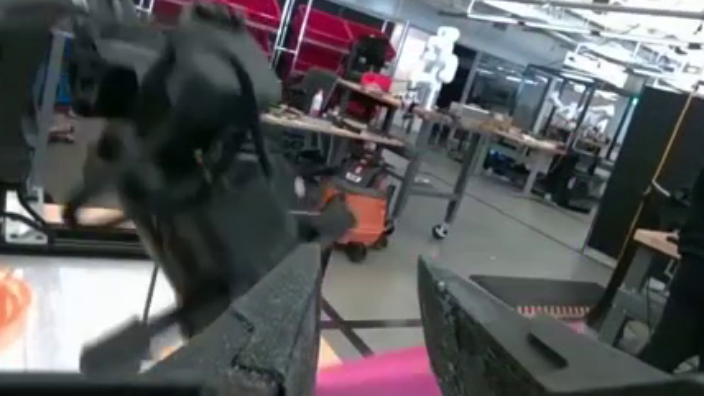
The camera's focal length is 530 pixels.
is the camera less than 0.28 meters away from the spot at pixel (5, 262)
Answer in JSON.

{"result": false}

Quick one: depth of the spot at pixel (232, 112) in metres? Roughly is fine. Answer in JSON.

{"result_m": 0.3}

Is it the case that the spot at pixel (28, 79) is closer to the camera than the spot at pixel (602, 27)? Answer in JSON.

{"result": true}

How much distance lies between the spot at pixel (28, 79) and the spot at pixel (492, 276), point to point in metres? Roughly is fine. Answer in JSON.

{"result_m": 3.3}

